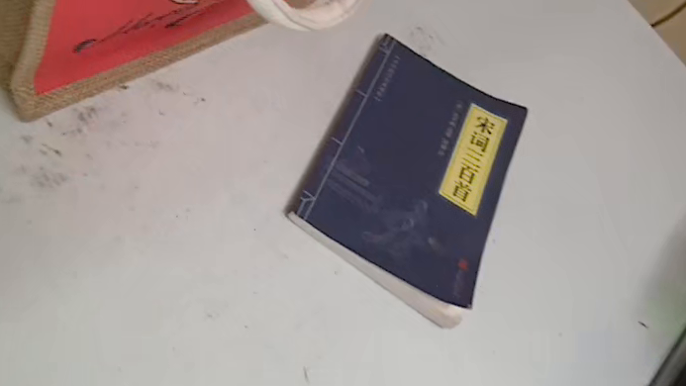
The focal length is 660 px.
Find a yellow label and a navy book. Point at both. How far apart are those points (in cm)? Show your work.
Yellow label: pixel (473, 154), depth ≈ 50.1 cm
Navy book: pixel (401, 192), depth ≈ 46.4 cm
Difference across the image ≈ 6.6 cm
Depth difference = 50.1 - 46.4 = 3.7 cm
Total distance = √(difference across the image² + depth difference²) = √(6.6² + 3.7²) = 7.6 cm
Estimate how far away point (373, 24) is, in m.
0.548
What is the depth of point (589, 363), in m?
0.469
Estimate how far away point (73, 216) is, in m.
0.391
